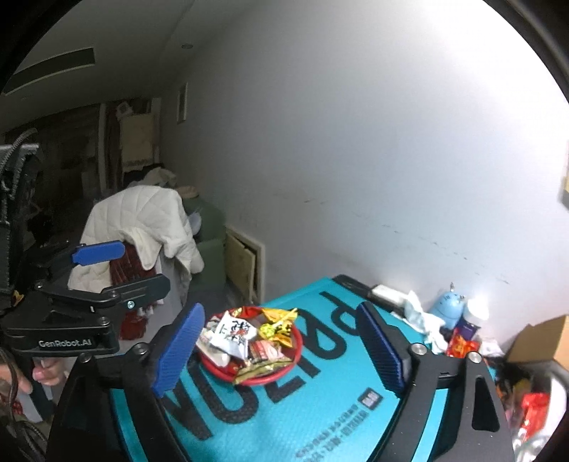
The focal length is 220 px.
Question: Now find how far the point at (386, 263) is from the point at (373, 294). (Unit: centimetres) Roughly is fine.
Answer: approximately 10 centimetres

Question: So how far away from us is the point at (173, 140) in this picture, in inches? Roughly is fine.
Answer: approximately 78 inches

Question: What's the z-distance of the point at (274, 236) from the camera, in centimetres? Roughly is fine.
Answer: approximately 96 centimetres

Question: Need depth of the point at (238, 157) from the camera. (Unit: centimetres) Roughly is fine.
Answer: approximately 106 centimetres

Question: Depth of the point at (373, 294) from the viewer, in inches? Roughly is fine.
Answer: approximately 22 inches

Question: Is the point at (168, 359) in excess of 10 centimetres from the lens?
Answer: no

